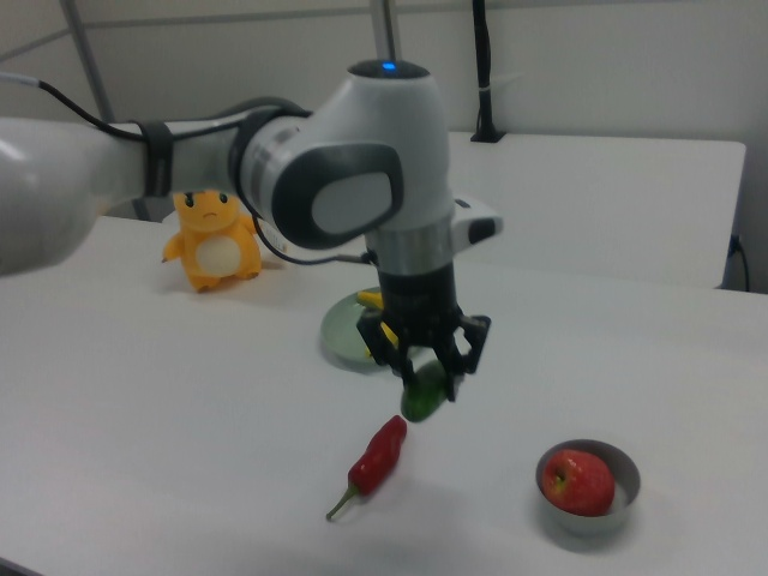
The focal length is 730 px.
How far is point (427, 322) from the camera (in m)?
0.725
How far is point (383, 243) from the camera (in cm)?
65.0
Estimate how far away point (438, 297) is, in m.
0.687
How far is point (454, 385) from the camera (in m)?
0.768
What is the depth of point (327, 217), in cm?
57.1
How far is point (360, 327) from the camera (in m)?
0.753
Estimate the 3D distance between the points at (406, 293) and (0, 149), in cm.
35.7
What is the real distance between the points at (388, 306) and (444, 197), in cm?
12.6
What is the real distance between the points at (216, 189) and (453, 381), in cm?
31.1
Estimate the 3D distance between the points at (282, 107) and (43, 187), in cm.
24.7
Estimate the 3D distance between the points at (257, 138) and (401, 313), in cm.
21.3
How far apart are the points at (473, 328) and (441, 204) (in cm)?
14.5
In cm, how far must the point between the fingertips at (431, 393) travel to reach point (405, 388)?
3.1
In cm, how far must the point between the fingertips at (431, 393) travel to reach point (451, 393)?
3.2
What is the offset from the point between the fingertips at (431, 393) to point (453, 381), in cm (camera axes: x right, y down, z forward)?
2.1, -1.7, -2.9
